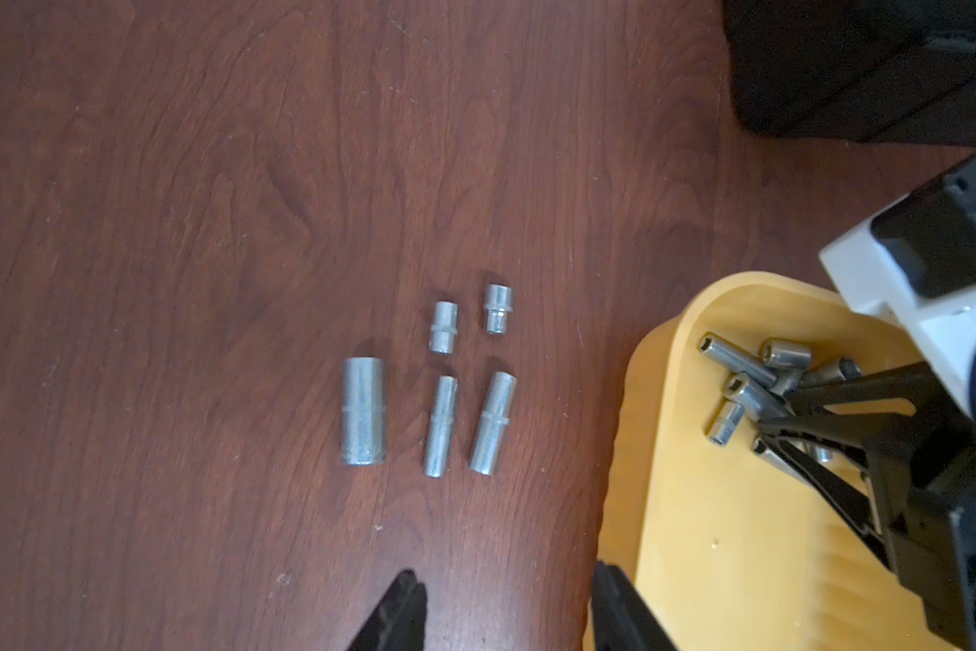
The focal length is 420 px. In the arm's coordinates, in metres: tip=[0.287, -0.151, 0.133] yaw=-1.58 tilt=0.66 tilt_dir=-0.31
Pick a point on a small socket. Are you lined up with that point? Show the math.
Small socket: pixel (499, 294)
Where the gripper would land if it went straight down: (460, 483)
Offset right in the image ≈ 0.017 m
Offset up in the image ≈ 0.090 m
Image right, in the arm's axes = (cos(yaw), sin(yaw)) = (cos(-1.58), sin(-1.58)) = (-0.009, -1.000)
Image up, in the arm's axes = (-sin(yaw), cos(yaw)) = (1.000, -0.009)
Move = offset right * image right + offset up * image up = 0.017 * (-0.009, -1.000) + 0.090 * (1.000, -0.009) = (0.090, -0.018) m
Target = tip + move = (0.287, -0.151) + (0.090, -0.018) = (0.377, -0.169) m
Length of the move = sqrt(0.090^2 + (-0.018)^2) = 0.092 m
Lined up (within 0.02 m)? 0.092 >= 0.02, so no
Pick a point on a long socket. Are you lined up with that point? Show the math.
Long socket: pixel (494, 416)
Where the gripper would land if it went straight down: (460, 483)
Offset right in the image ≈ 0.016 m
Offset up in the image ≈ 0.031 m
Image right, in the arm's axes = (cos(yaw), sin(yaw)) = (cos(-1.58), sin(-1.58)) = (-0.009, -1.000)
Image up, in the arm's axes = (-sin(yaw), cos(yaw)) = (1.000, -0.009)
Move = offset right * image right + offset up * image up = 0.016 * (-0.009, -1.000) + 0.031 * (1.000, -0.009) = (0.031, -0.016) m
Target = tip + move = (0.287, -0.151) + (0.031, -0.016) = (0.318, -0.167) m
Length of the move = sqrt(0.031^2 + (-0.016)^2) = 0.035 m
Lined up (within 0.02 m)? 0.035 >= 0.02, so no
